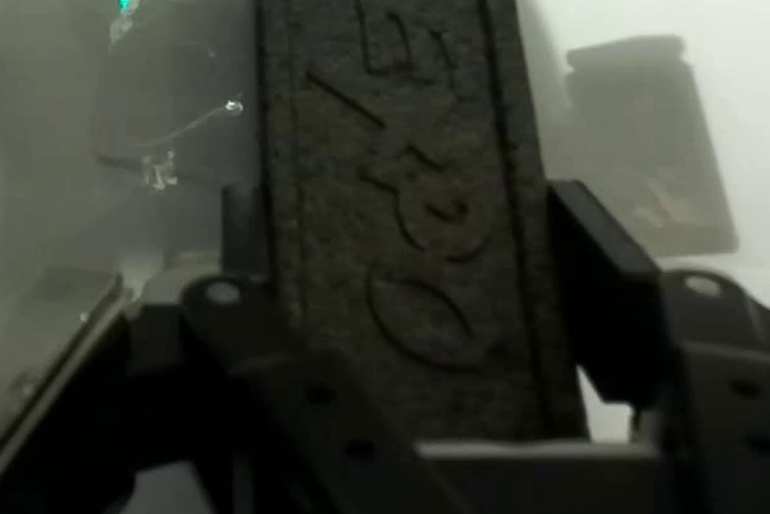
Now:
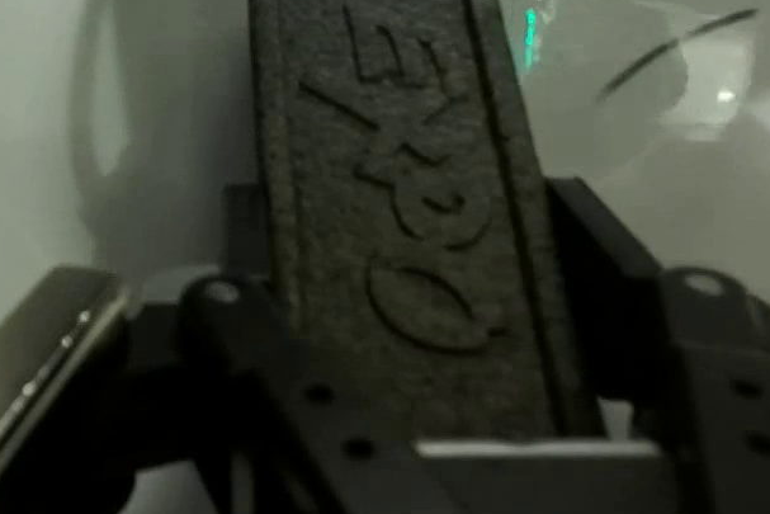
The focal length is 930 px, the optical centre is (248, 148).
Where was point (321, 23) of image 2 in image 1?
moved
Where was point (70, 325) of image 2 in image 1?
on the gripper
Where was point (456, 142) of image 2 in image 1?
moved
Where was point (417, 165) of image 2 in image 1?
moved
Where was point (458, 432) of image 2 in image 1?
moved
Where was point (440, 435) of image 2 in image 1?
moved
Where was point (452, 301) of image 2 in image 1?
moved
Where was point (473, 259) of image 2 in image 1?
moved
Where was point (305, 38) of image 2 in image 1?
moved
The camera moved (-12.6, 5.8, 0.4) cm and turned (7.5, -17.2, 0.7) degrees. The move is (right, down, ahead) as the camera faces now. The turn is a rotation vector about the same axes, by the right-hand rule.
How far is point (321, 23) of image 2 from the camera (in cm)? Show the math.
Same point in image 1: it moved, so can't triangulate
Estimated depth ~ 17.4 cm
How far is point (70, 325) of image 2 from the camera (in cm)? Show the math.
Same point in image 1: it moves with the camera, so can't triangulate
Estimated depth ~ 11.2 cm
